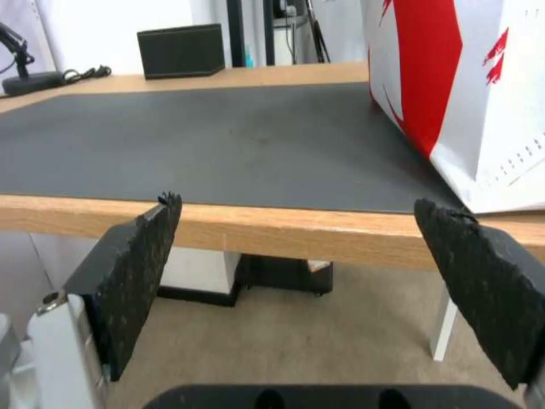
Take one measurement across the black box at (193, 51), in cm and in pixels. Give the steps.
True size: about 22.7 cm
Opposite edges: (141, 57), (222, 48)
Size in pixels = sqrt((222 - 141)^2 + (57 - 48)^2) = 81 px
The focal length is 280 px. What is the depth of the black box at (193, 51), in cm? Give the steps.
Depth = focal length * true size / size in pixels = 280 * 22.7 / 81 = 78.5 cm
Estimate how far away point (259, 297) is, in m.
1.314
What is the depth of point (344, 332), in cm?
114.9
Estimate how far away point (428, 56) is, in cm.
20.7
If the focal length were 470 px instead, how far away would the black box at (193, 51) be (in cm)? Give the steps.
Depth = focal length * true size / size in pixels = 470 * 22.7 / 81 = 131.7 cm
